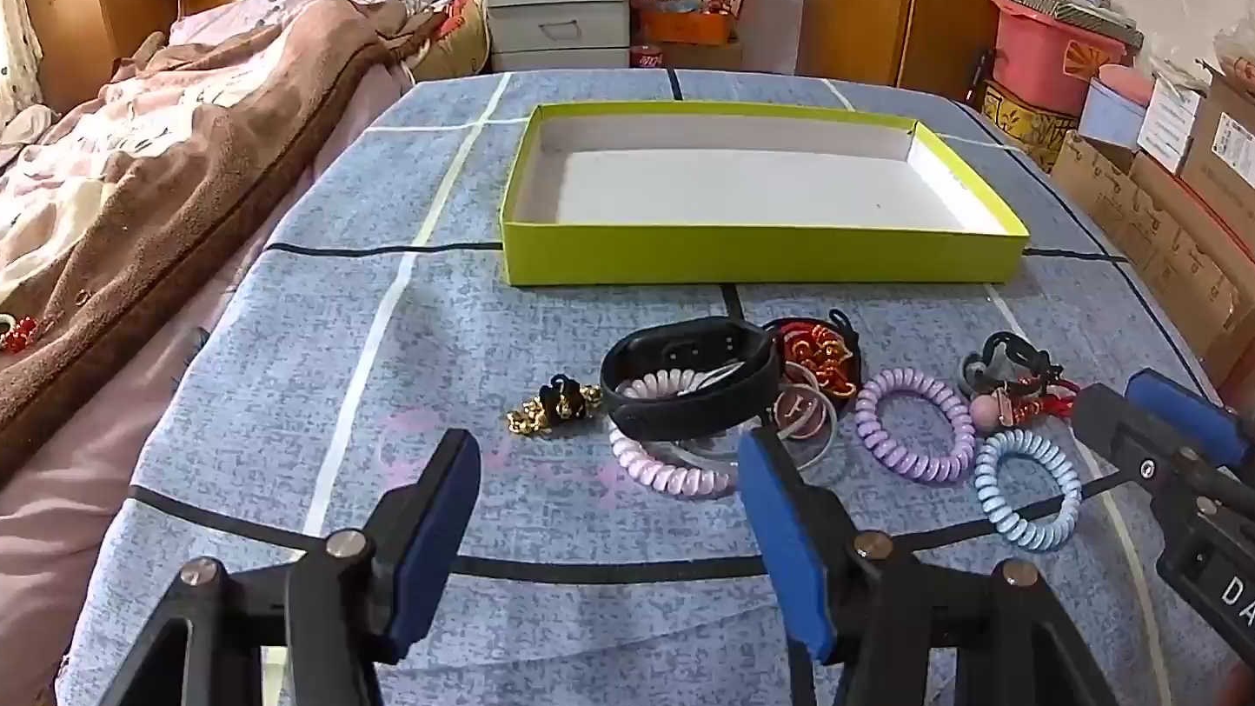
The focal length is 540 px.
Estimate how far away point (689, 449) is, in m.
0.17
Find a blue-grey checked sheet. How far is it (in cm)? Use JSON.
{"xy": [554, 700], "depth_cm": 11.4}
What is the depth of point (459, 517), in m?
0.10
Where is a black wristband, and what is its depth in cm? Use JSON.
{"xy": [708, 343], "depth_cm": 19.8}
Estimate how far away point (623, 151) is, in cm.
34.8
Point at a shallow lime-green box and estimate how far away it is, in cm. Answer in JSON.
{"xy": [616, 189], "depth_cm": 30.8}
